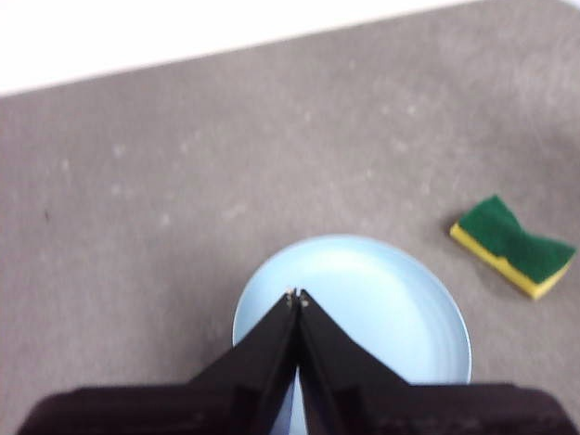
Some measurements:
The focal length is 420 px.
1. how far away is the spot at pixel (526, 287) from the camera in this shot
Answer in mm.
405mm
2. Depth-wise, which is further back, the spot at pixel (264, 110) or the sponge seen at (514, 244)?
the spot at pixel (264, 110)
3. Is distance camera to the plate seen at (354, 306) smaller than 270mm?
no
4. Distance of the spot at pixel (565, 398) from the lens? Answer in mm.
350mm
5. Can you tell how far the spot at pixel (331, 164) is from the camera? Answer in mm.
545mm
6. Is the separation between the spot at pixel (299, 258) and the camera under 950mm?
yes
7. Tell me how far into the scene the spot at pixel (15, 332) sits, measured from the camera. Answer in mm.
380mm
